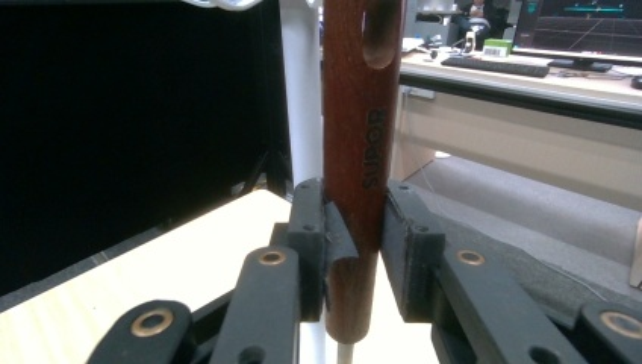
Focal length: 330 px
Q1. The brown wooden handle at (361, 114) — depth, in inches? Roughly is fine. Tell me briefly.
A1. The brown wooden handle at (361, 114) sits 3 inches from the camera.

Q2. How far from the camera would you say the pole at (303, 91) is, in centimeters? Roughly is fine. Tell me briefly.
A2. From the lens, the pole at (303, 91) is about 17 centimeters away.

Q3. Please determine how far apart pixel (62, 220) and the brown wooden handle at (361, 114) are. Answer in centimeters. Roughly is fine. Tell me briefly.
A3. The brown wooden handle at (361, 114) lies at a distance from pixel (62, 220) of about 144 centimeters.

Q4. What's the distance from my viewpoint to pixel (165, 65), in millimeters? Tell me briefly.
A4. Pixel (165, 65) has a depth from the camera of 1203 millimeters.

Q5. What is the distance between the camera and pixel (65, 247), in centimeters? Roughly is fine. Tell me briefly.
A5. The distance between the lens and pixel (65, 247) is 122 centimeters.

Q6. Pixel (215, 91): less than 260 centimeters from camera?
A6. yes

